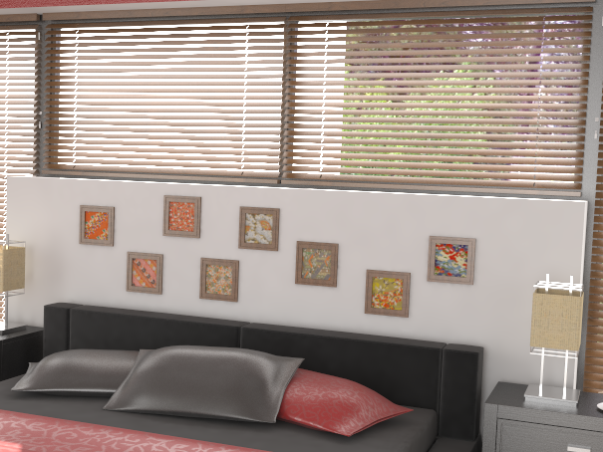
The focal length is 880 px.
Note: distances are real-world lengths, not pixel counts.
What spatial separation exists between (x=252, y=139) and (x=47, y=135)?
1.23 m

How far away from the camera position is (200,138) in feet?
14.9

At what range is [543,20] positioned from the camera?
3954mm

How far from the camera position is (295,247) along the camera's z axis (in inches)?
162

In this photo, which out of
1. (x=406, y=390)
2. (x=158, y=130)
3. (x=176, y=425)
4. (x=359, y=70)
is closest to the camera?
(x=176, y=425)

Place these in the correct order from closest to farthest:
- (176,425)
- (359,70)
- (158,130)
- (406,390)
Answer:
(176,425) → (406,390) → (359,70) → (158,130)

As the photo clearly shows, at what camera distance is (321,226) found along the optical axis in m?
4.06

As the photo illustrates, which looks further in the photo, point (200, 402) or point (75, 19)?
point (75, 19)

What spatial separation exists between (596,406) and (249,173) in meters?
1.99

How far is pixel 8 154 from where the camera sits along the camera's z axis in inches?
198

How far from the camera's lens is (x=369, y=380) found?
3818 mm

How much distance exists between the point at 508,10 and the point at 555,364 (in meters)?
1.58

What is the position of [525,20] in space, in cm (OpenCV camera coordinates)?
(100, -92, 398)

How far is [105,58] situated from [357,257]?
5.96ft

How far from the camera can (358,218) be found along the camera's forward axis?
400 cm

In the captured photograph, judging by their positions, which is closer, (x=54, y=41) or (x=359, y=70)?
(x=359, y=70)

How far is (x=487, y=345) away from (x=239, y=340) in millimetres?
1104

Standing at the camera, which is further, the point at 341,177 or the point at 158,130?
the point at 158,130

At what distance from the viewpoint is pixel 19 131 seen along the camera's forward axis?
4.96 m

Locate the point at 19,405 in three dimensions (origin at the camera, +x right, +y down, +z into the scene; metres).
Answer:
(-1.12, 0.71, 3.47)

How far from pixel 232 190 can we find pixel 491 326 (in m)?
1.35

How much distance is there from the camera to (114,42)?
472 cm

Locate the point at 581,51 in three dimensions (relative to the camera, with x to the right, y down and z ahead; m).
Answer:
(1.22, -0.76, 3.91)
